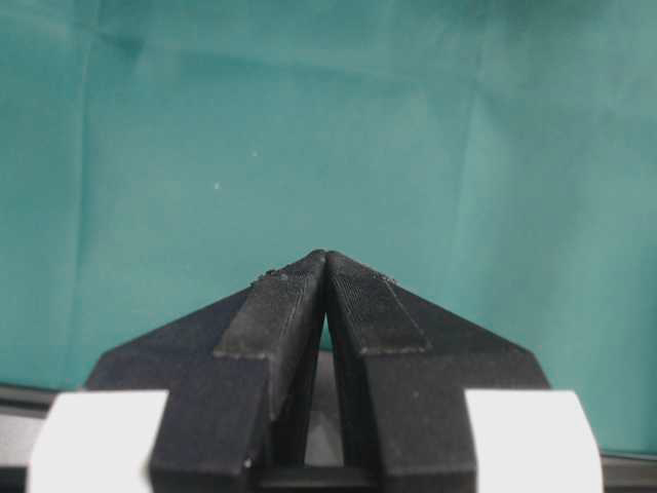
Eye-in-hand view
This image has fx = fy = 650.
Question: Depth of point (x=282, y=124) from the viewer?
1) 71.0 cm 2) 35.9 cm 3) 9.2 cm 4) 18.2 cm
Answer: 2

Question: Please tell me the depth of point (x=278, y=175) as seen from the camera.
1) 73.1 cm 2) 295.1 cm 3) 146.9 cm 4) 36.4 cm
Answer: 4

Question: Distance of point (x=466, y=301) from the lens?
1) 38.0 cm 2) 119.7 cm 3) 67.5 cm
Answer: 1

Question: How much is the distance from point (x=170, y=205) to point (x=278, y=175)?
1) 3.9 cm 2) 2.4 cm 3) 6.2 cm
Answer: 3

